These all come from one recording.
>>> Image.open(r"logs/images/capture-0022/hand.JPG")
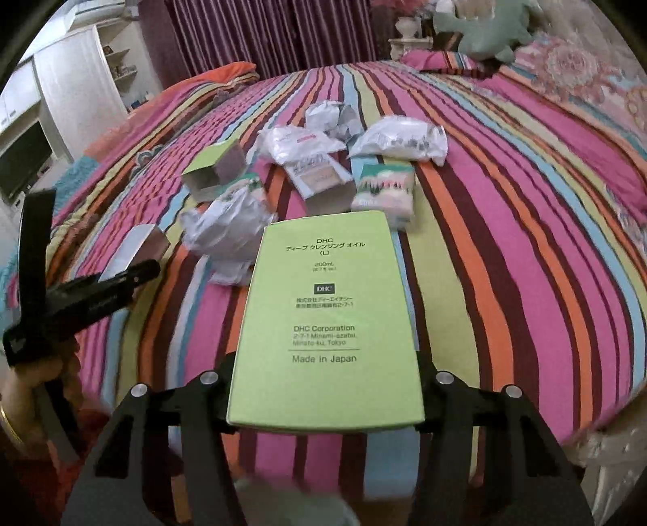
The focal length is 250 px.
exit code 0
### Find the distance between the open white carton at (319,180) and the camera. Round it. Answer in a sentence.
The open white carton at (319,180) is at a depth of 0.20 m.

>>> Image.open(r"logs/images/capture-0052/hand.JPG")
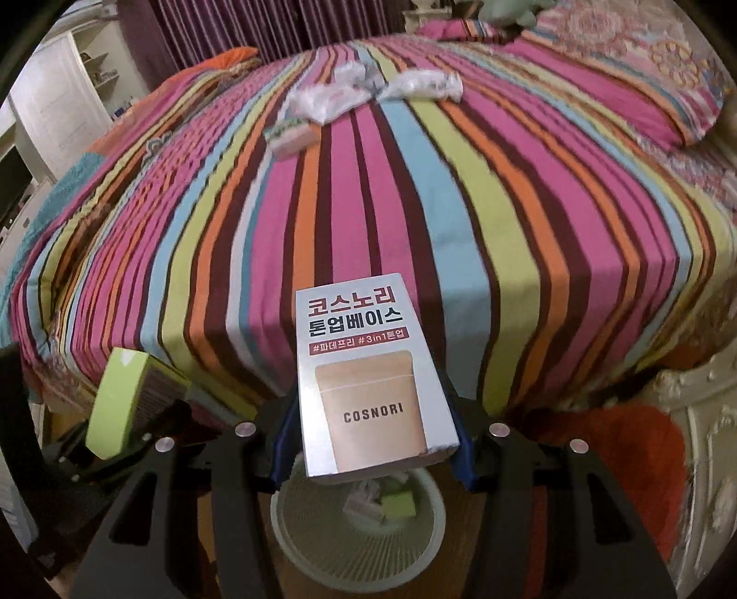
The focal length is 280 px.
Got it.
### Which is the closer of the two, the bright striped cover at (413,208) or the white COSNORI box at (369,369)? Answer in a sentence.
When the bright striped cover at (413,208) and the white COSNORI box at (369,369) are compared by distance to the camera, the closer is the white COSNORI box.

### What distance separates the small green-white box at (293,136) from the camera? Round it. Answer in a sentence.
From the viewpoint of this photo, the small green-white box at (293,136) is 0.26 m away.

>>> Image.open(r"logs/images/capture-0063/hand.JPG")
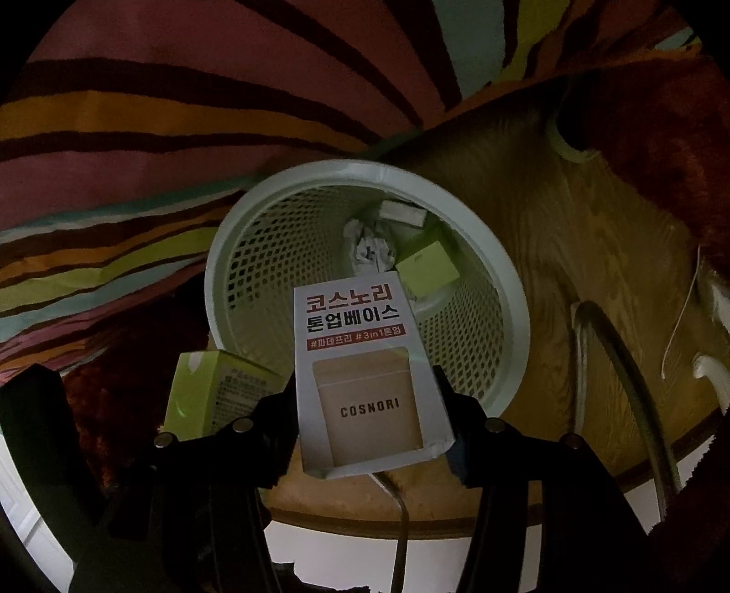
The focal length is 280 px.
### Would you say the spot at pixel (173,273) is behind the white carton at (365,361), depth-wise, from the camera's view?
yep

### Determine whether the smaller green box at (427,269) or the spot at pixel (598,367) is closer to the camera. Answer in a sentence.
Checking the smaller green box at (427,269) against the spot at pixel (598,367), the one with less depth is the smaller green box at (427,269).

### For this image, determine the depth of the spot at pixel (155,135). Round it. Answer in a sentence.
The distance from the camera to the spot at pixel (155,135) is 0.06 m.

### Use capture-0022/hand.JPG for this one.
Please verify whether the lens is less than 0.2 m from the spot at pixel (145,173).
nope

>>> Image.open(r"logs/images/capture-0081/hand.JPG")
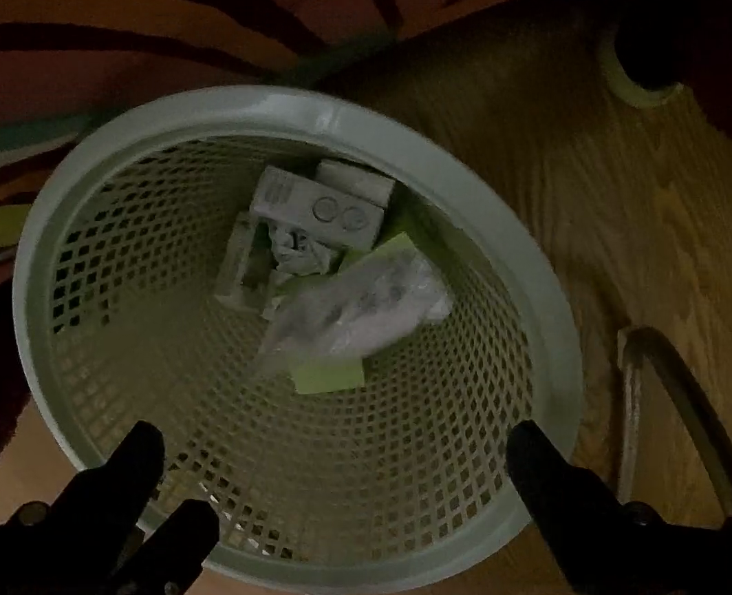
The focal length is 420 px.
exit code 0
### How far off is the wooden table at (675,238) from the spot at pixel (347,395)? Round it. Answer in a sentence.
Measured in 3D, the distance from the spot at pixel (347,395) to the wooden table at (675,238) is 0.35 m.

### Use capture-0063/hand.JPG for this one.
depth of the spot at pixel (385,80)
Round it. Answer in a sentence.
From where the picture was taken, the spot at pixel (385,80) is about 0.10 m away.

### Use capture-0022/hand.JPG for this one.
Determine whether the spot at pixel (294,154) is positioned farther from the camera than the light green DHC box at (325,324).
yep

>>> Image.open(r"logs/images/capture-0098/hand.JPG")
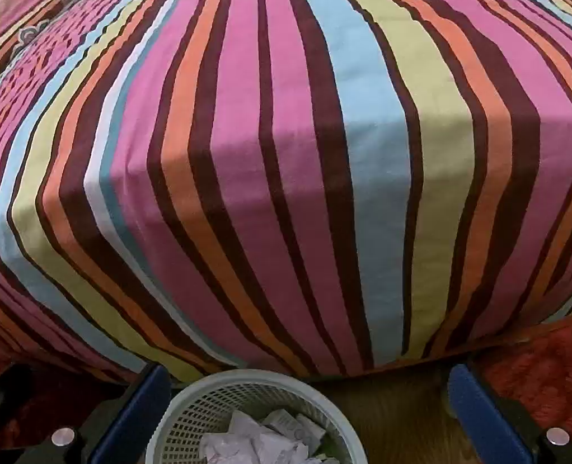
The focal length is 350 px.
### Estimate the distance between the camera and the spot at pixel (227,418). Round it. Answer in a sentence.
In camera coordinates, the spot at pixel (227,418) has a depth of 0.42 m.

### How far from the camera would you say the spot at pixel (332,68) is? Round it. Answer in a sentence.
The estimated depth of the spot at pixel (332,68) from the camera is 0.18 m.

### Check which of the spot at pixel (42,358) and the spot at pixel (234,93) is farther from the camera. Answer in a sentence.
In terms of distance to the camera, between the spot at pixel (42,358) and the spot at pixel (234,93) the larger belongs to the spot at pixel (42,358).

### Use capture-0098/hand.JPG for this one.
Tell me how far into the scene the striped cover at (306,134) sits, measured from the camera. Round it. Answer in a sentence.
The scene depth at the striped cover at (306,134) is 0.16 m.

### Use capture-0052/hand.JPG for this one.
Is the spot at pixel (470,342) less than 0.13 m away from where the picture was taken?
nope

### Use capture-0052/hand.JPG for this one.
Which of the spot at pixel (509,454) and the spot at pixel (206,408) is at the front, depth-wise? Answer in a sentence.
Depth-wise, of the spot at pixel (509,454) and the spot at pixel (206,408), the nearer is the spot at pixel (509,454).

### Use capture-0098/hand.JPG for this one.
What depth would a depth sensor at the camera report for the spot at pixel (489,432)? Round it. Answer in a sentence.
The camera is separated from the spot at pixel (489,432) by 0.07 m.

